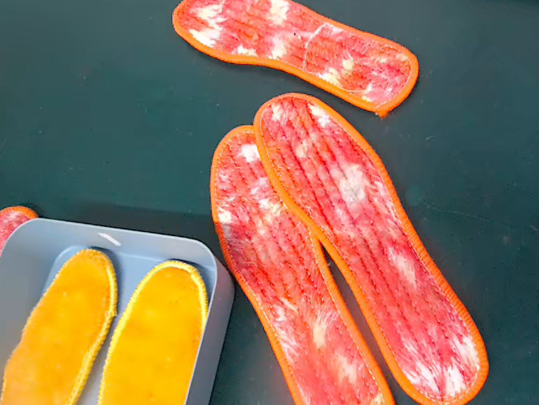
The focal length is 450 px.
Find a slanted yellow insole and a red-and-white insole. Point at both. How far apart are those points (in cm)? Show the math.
Slanted yellow insole: pixel (66, 330), depth ≈ 33.6 cm
Red-and-white insole: pixel (326, 172), depth ≈ 32.8 cm
Gap across the image ≈ 22.6 cm
Depth gap = 33.6 - 32.8 = 0.8 cm
Distance = √(gap across the image² + depth gap²) = √(22.6² + 0.8²) = 22.6 cm
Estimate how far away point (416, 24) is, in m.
0.362
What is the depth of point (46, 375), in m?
0.328
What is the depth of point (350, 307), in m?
0.302
